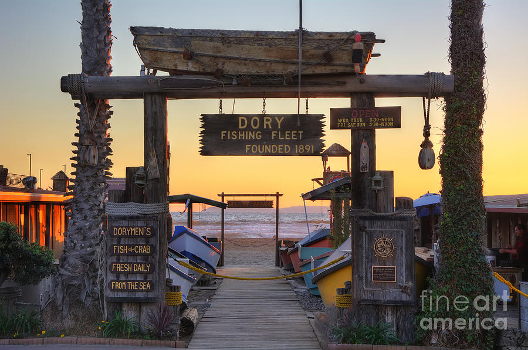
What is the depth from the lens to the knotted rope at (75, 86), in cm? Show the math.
Edge pixels: (75, 73), (75, 95)
True size across the view ≈ 35.3 cm
Size in the image = 95 - 73 = 22 px
Focal length ≈ 440 px
Depth = focal length · true size / size in the image = 440 · 35.3 / 22 = 706.0 cm
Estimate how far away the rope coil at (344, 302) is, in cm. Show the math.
Edge pixels: (334, 301), (352, 301)
True size across the view ≈ 26.7 cm
Size in the image = 352 - 334 = 18 px
Depth = focal length · true size / size in the image = 440 · 26.7 / 18 = 652.7 cm
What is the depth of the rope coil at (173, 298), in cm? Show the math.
Edge pixels: (165, 298), (182, 298)
True size across the view ≈ 27.7 cm
Size in the image = 182 - 165 = 17 px
Depth = focal length · true size / size in the image = 440 · 27.7 / 17 = 716.9 cm
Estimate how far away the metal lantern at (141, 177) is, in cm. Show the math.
Edge pixels: (141, 166), (139, 187)
True size across the view ≈ 33.3 cm
Size in the image = √((141 - 139)² + (187 - 166)²) = 21 px
Depth = focal length · true size / size in the image = 440 · 33.3 / 21 = 697.7 cm
